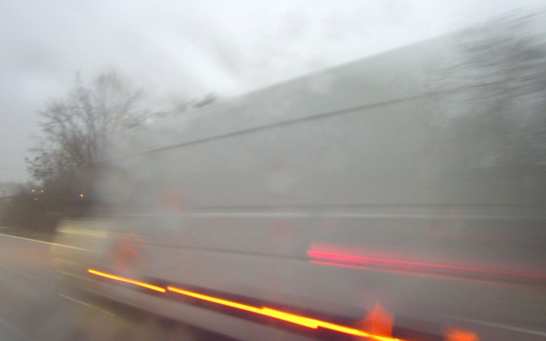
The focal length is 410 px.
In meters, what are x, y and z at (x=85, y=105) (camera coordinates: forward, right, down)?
(37.66, -16.16, -5.39)

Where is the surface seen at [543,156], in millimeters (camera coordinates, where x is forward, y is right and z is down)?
(1813, 1264, -63)

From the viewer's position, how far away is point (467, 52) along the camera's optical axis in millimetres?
2189

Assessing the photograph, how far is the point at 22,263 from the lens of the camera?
10858 mm

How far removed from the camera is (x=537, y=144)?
6.00ft

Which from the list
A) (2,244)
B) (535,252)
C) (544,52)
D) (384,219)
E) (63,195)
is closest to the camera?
(535,252)

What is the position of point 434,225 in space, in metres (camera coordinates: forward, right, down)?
(2.13, 0.88, 0.29)

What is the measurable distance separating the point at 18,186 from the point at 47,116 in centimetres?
741

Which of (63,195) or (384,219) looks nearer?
(384,219)

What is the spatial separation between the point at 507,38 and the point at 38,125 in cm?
4112

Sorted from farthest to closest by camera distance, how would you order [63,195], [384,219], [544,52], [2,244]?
1. [63,195]
2. [2,244]
3. [384,219]
4. [544,52]

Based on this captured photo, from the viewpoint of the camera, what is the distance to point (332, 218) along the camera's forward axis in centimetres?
267

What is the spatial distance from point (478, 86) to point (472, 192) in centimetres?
55

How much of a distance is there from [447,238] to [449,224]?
3.3 inches

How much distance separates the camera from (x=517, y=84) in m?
1.98

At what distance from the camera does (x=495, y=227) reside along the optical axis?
6.30 ft

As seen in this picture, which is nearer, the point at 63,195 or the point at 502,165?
the point at 502,165

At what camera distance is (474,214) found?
6.54 feet

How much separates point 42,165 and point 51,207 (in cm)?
352

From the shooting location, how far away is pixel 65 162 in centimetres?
3066

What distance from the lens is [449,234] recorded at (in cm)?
209

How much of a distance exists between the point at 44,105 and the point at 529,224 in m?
41.1

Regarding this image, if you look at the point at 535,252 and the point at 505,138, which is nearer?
the point at 535,252
